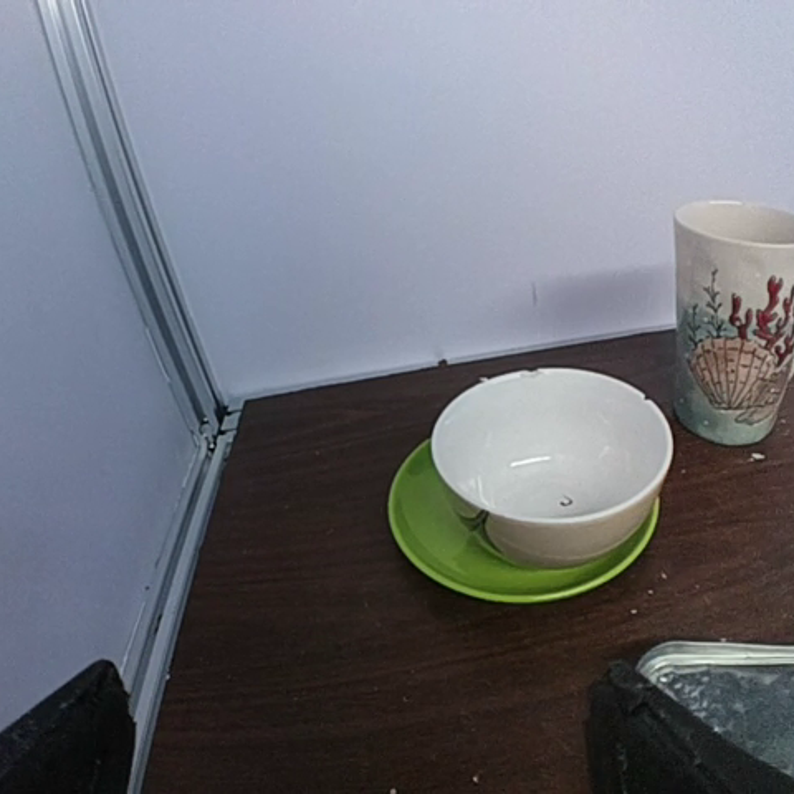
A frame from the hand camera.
Swiping the shell-patterned mug away from the gripper: right or left, from the camera's view?
(A) left
(B) right
Answer:
(B) right
If the gripper pushed the shell-patterned mug sideways away from itself, which way would the shell-patterned mug slide, left or right, from the camera's view?
(A) left
(B) right
Answer:
(B) right
If the hand sits mid-frame, which side of it, right or left, has more room to spare because of the white ceramic bowl at <558, 455>?
(A) left
(B) right
Answer:
(A) left
